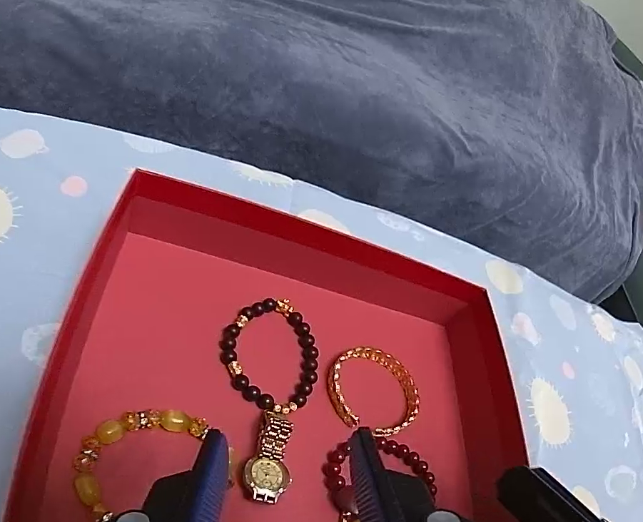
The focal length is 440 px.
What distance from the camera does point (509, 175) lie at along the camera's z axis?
2.804ft

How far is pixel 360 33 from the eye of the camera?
90.9 centimetres

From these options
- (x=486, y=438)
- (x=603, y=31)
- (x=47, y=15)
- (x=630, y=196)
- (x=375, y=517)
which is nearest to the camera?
(x=375, y=517)

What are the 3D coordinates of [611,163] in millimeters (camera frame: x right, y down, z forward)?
(846, -315, 1065)

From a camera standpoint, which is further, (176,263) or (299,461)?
(176,263)

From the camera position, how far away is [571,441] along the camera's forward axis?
31.1 centimetres

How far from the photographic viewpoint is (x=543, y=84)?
1071 millimetres

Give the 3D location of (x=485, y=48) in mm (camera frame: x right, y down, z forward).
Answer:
(435, -571, 1010)

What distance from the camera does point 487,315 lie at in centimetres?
28.2

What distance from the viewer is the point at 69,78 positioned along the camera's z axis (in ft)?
1.952

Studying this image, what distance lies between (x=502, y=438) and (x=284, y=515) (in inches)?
5.36

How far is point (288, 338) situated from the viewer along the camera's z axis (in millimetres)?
252

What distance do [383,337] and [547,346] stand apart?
0.202 meters

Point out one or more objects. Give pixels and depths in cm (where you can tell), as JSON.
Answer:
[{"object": "yellow bead bracelet", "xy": [136, 457]}, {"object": "gold watch", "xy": [268, 464], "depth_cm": 18.9}, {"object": "red tray", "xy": [257, 232], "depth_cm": 25.5}, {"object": "dark bead bracelet", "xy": [268, 354]}, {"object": "gold cuff", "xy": [372, 386], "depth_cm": 25.6}]

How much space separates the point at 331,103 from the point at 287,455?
63.9 cm

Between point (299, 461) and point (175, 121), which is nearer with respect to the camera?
point (299, 461)

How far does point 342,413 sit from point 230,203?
132mm

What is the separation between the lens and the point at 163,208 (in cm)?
23.9
